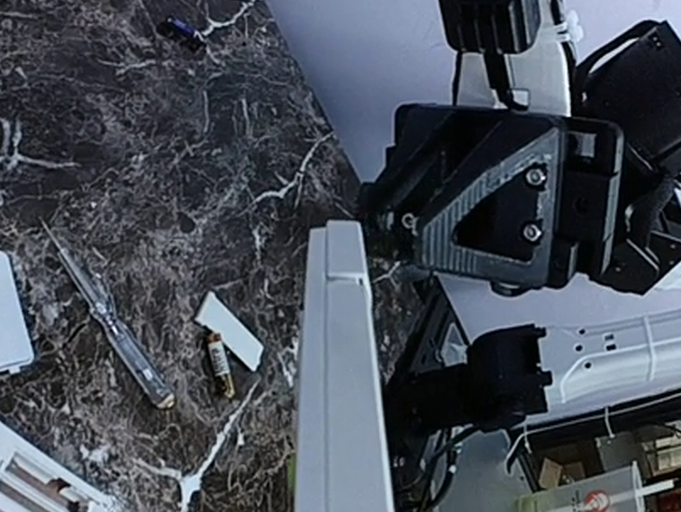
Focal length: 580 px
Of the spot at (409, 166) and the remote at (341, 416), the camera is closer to the remote at (341, 416).
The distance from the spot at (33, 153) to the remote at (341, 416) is 11 inches.
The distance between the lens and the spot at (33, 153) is 12 inches.
